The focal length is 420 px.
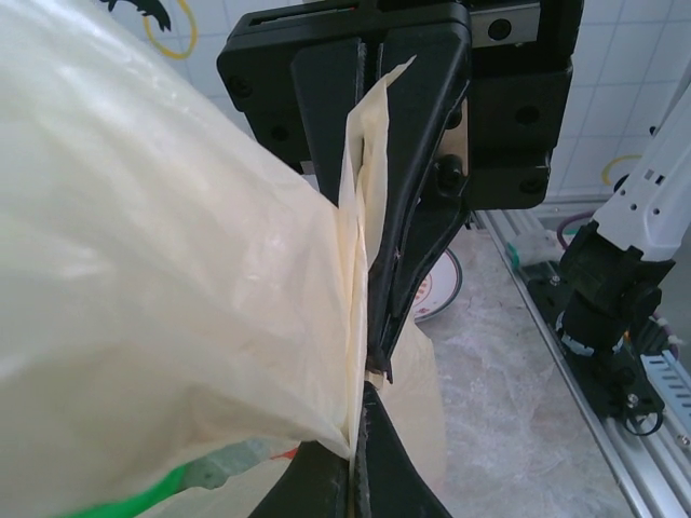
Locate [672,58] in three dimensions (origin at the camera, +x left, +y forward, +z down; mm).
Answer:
(-478, 611, -295)

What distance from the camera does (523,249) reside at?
1.963 feet

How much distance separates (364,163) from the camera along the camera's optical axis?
0.091 metres

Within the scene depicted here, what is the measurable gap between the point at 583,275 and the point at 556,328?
0.106 metres

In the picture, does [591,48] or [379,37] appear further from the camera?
[591,48]

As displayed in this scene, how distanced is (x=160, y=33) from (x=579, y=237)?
56.9 cm

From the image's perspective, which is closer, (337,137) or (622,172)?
(337,137)

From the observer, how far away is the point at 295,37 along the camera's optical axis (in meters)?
0.115

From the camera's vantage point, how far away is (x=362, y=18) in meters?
0.112

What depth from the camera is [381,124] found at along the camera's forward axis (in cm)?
9.1

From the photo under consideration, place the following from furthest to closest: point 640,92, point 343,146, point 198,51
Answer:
point 640,92
point 198,51
point 343,146

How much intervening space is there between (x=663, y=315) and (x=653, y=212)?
0.229 metres

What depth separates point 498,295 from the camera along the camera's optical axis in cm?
55.8

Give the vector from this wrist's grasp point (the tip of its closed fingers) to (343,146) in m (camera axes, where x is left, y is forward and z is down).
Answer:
(0.001, 0.003, -0.060)

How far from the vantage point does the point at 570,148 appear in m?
0.688

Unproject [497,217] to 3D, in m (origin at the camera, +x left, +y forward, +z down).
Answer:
(-0.252, 0.696, -0.072)

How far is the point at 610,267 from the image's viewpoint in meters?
0.395

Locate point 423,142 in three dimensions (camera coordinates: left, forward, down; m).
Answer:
(-0.018, 0.094, -0.026)

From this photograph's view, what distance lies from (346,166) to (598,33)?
0.674 m

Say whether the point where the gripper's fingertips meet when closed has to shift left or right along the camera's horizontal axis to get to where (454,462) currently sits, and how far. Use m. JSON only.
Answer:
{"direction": "right", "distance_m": 0.101}

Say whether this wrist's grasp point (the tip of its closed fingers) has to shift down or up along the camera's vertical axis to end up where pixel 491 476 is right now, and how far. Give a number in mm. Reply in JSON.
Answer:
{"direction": "down", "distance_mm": 162}

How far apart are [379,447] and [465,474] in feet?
1.222

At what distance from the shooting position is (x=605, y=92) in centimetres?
63.5

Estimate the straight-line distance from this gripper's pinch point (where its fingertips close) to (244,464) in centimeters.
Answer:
34.1

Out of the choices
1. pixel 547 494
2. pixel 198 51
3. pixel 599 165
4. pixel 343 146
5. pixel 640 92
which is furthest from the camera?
pixel 599 165

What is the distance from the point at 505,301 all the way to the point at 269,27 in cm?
50.0
